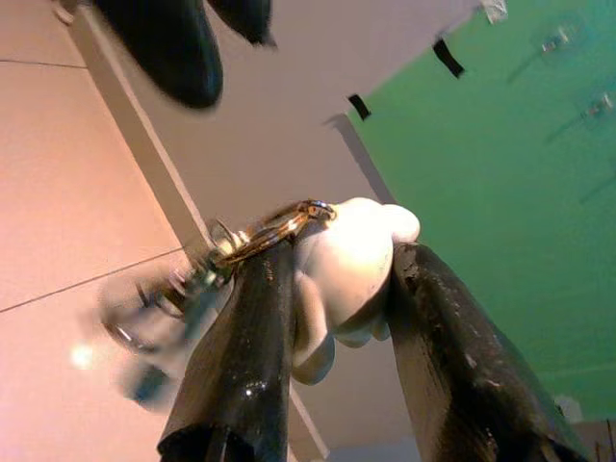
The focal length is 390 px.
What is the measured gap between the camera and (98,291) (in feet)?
2.63

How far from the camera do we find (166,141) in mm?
947

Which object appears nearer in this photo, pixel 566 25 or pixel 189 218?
pixel 566 25

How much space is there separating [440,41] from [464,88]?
77 millimetres

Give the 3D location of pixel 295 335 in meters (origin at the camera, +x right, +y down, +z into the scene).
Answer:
(-0.002, 0.023, 0.082)

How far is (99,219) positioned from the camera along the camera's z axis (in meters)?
0.86

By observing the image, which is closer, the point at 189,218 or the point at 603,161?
the point at 603,161

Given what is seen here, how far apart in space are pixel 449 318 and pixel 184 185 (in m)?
0.94

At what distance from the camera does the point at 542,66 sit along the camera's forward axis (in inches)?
19.86

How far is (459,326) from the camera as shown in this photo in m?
0.06

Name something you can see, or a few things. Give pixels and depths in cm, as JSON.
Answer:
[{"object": "white figure charm", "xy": [351, 265], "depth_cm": 8.1}]

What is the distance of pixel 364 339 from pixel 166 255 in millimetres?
912

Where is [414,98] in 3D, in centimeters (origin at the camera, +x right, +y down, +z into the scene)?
(16.9, -20.1, 60.2)

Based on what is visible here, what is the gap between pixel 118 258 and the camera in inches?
33.59

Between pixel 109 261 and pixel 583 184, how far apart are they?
87.0 cm

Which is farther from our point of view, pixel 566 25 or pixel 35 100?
pixel 35 100

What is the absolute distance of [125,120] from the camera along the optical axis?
0.99 m

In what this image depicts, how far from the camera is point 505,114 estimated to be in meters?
0.54
